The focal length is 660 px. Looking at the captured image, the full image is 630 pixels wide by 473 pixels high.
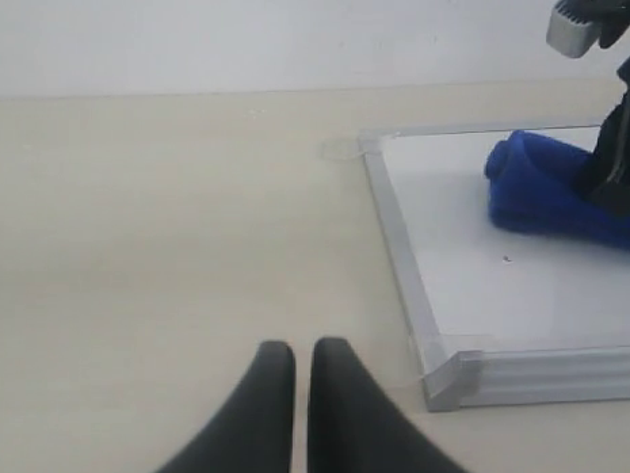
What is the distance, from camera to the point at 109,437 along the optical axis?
0.331 m

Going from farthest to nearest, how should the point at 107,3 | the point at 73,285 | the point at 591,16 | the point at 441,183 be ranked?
the point at 107,3 > the point at 441,183 > the point at 73,285 > the point at 591,16

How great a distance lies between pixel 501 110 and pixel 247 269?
0.320 m

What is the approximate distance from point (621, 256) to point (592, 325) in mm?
75

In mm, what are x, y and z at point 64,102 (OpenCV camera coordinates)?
(-248, -133, 662)

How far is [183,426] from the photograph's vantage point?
334 millimetres

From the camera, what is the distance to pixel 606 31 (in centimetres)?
36.0

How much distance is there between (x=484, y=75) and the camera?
0.685m

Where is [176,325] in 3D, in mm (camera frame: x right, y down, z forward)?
(-82, 53, 395)

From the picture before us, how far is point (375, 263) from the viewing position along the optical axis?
437 millimetres

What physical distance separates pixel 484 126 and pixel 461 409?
0.322 m

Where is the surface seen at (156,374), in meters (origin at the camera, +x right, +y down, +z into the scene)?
(-0.087, 0.076, 0.364)

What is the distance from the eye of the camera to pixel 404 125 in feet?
1.990

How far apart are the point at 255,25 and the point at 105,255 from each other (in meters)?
0.308

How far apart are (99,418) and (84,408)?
11mm

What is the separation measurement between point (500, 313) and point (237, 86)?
0.399m

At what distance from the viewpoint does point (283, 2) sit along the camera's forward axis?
643 millimetres

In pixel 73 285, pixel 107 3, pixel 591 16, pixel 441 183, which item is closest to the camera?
pixel 591 16

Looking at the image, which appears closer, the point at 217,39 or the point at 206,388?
the point at 206,388

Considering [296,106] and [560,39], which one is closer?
[560,39]

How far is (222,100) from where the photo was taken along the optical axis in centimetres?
66.1

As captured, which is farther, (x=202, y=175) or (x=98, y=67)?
(x=98, y=67)

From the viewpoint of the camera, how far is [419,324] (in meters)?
0.381
